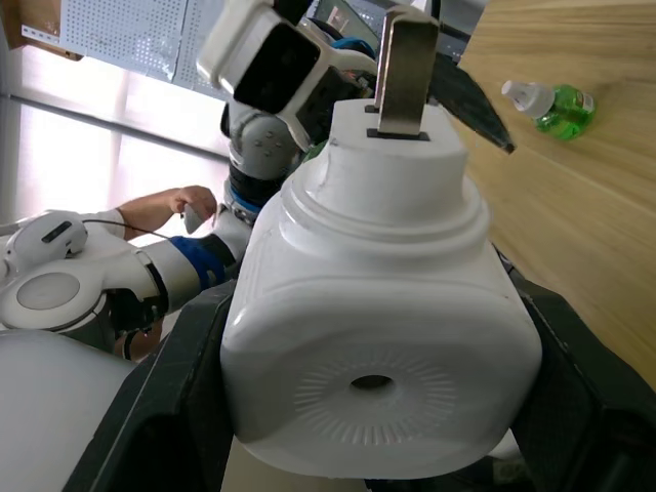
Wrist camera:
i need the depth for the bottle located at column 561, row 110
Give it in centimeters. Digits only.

35.5

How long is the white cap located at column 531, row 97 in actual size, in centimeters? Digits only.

4.7

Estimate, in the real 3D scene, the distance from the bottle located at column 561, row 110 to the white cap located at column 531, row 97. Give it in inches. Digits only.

1.2

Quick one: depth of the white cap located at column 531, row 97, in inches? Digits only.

13.7

